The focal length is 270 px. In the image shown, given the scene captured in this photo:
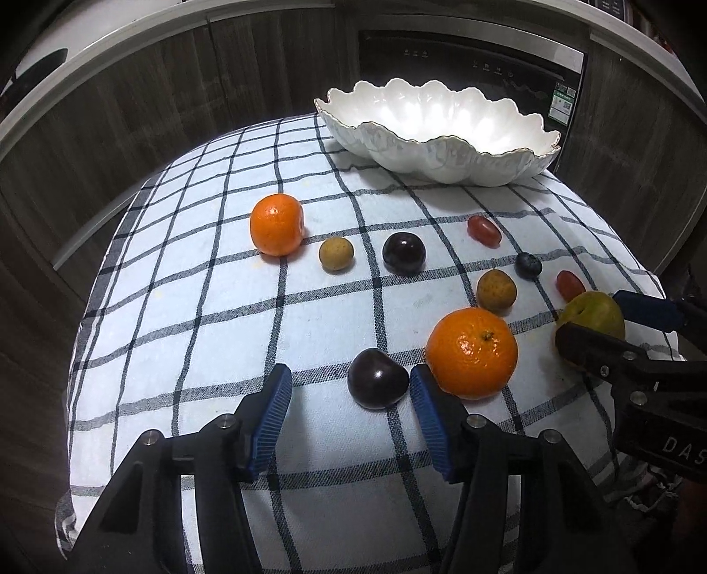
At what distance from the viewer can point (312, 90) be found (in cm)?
59.6

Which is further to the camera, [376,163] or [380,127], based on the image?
[376,163]

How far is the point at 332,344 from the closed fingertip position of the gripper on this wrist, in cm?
2.5

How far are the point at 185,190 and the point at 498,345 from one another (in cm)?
35.0

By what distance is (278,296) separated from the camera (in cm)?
17.3

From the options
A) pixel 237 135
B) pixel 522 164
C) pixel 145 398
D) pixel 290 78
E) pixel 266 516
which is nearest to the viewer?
pixel 266 516

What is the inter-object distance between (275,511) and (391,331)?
117 millimetres

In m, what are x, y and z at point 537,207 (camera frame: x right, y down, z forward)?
(0.191, -0.095, 0.215)

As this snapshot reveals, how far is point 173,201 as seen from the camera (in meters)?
0.259

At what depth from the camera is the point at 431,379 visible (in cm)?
10.5

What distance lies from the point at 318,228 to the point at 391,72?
0.654m

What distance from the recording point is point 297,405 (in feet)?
0.429

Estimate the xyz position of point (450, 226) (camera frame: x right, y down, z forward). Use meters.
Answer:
(0.083, -0.061, 0.206)

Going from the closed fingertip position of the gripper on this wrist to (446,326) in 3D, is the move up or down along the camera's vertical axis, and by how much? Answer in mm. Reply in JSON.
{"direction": "up", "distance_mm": 23}

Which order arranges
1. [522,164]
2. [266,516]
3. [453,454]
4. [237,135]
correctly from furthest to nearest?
[237,135]
[522,164]
[266,516]
[453,454]

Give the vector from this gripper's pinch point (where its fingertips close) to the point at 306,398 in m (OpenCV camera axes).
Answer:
(-0.022, 0.015, 0.002)

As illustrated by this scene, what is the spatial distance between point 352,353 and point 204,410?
0.091 metres

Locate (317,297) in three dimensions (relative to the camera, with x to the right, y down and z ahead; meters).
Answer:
(-0.020, -0.002, 0.171)

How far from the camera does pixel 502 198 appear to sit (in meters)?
0.227

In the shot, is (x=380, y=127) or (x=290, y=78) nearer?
(x=380, y=127)

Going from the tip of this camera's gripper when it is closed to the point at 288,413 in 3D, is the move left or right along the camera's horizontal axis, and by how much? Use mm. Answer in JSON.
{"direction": "left", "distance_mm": 31}

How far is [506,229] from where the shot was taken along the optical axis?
7.87 inches

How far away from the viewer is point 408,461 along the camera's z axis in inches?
4.36

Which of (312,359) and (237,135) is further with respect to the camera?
(237,135)

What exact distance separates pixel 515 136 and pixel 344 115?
23.1 cm

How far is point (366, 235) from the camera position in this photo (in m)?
0.203

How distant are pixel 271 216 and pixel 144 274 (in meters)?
0.140
